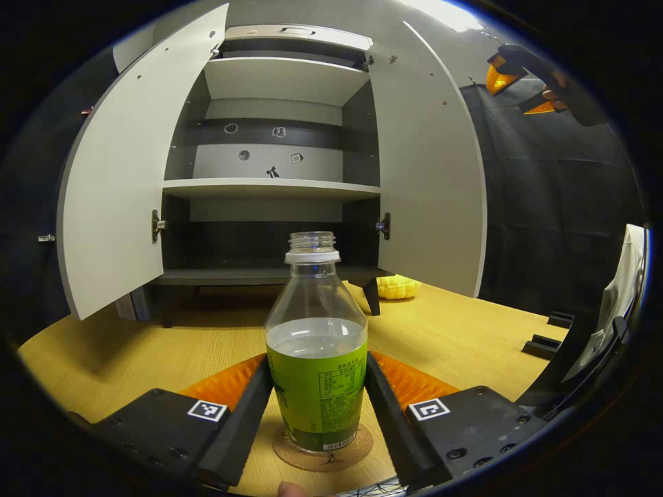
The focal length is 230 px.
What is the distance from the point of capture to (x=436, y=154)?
0.31 metres

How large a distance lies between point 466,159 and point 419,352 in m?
0.38

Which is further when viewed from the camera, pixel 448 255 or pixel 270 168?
pixel 270 168

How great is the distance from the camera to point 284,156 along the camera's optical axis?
25.79 inches

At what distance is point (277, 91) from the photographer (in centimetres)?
56.7

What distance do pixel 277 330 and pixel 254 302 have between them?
49.8 centimetres

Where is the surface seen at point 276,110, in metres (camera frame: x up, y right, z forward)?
(0.555, -0.183, 0.621)

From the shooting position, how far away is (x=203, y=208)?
0.56 m

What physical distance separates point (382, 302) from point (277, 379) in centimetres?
54.4

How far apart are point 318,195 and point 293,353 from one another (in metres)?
0.48

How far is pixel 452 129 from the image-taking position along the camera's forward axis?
26.9 centimetres

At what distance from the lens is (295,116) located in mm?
646

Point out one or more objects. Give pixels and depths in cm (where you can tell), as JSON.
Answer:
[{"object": "round cork coaster", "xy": [329, 461]}, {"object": "green label", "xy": [317, 365], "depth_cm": 9.4}, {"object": "wooden tabletop", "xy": [166, 345], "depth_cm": 28.6}, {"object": "open grey cabinet", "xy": [284, 76]}]

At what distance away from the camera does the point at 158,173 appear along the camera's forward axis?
286 mm

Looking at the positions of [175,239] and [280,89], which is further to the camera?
[280,89]

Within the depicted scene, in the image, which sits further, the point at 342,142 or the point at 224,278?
the point at 342,142

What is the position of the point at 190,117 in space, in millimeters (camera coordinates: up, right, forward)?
(409, -371, 405)

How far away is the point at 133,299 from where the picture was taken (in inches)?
13.04
